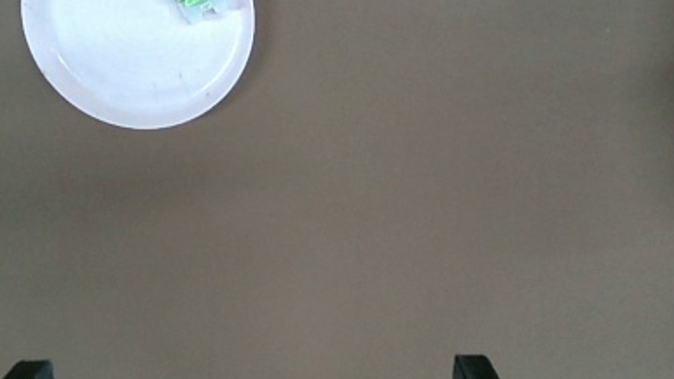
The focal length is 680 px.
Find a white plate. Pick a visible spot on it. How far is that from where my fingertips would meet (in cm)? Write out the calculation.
Where the fingertips would meet: pixel (258, 373), depth ≈ 16.4 cm
White plate: pixel (110, 39), depth ≈ 55.8 cm
Forward = object depth - fingertip depth = 55.8 - 16.4 = 39.4 cm
Right of the fingertips ≈ -14.6 cm
Down from the fingertips ≈ -12.7 cm
Distance = √(forward² + right² + down²) = √(39.4² + (-14.6)² + (-12.7)²) = 43.9 cm
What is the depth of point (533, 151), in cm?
59.3
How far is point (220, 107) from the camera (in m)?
0.578
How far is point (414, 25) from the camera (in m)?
0.558
